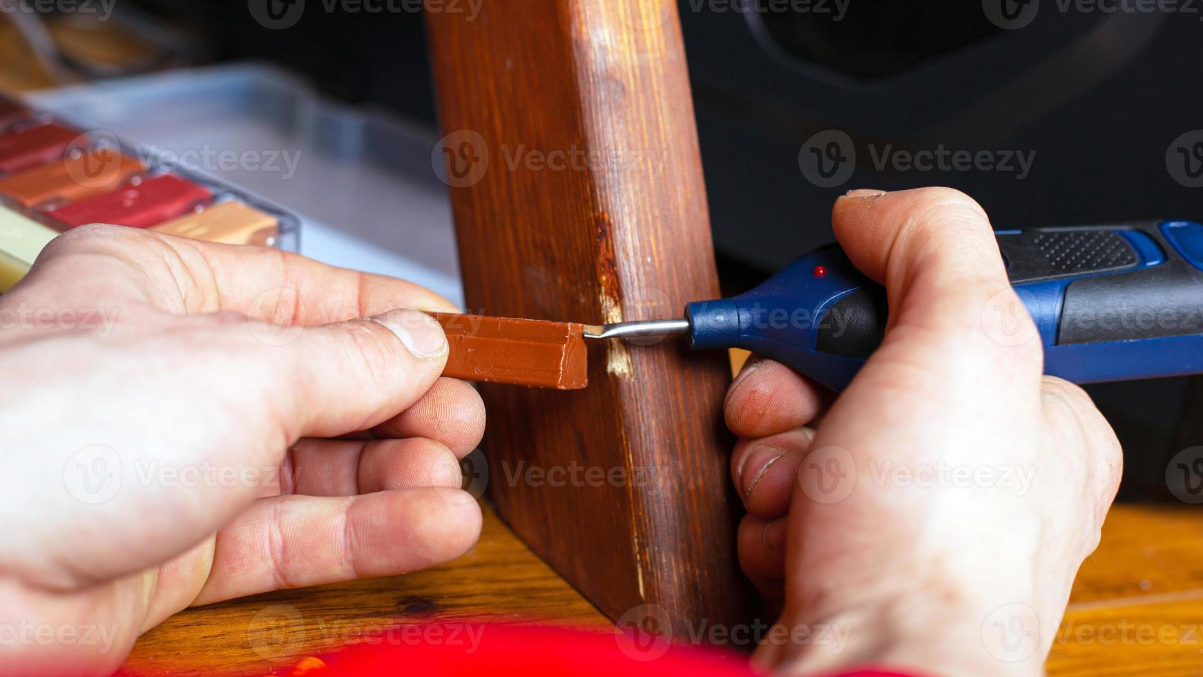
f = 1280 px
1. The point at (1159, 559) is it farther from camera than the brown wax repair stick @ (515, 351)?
yes
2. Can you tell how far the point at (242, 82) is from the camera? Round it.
50 centimeters
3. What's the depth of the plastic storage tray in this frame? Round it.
49 centimeters
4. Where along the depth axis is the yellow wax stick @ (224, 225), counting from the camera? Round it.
32 centimeters
